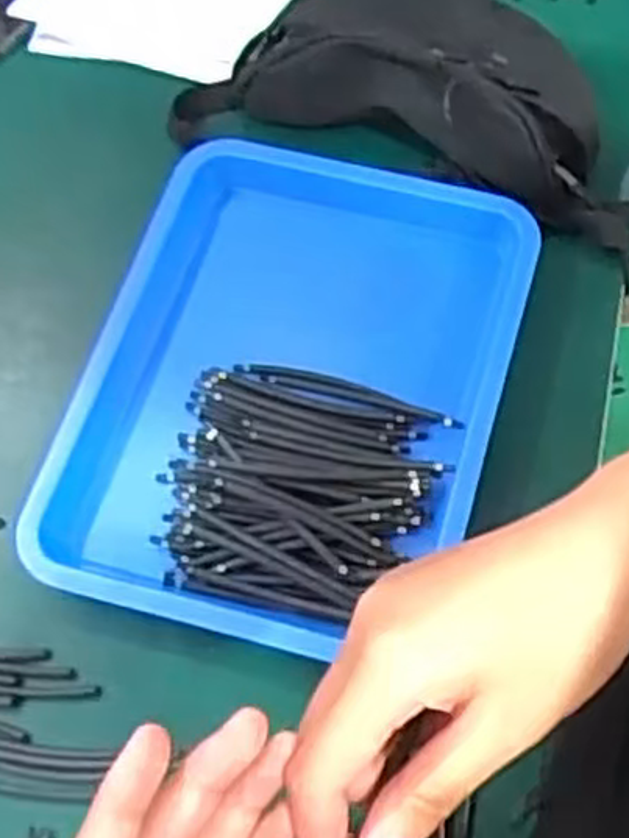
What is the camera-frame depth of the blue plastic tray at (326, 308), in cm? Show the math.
Edges: (346, 162), (220, 635)
True size parallel to the image plane ≈ 32.7 cm
Size in the image = sqrt((346 - 220)^2 + (635 - 162)^2) = 489 px
Focal length ≈ 1060 px
Depth = focal length * true size / size in the image = 1060 * 32.7 / 489 = 70.9 cm
